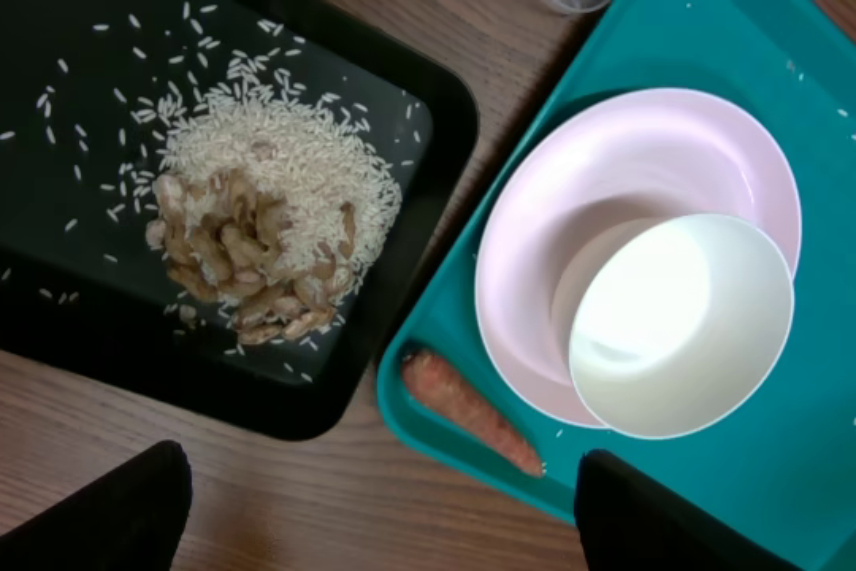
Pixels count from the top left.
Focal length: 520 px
**Question:** Dragging the plate at (663, 153) to the left in the image: away from the centre or toward the centre?
**Answer:** Toward the centre

**Question:** A person stands in front of the camera, facing it. Which of their hands, right or left, is farther from the small bowl at (685, 310)?
**Answer:** Right

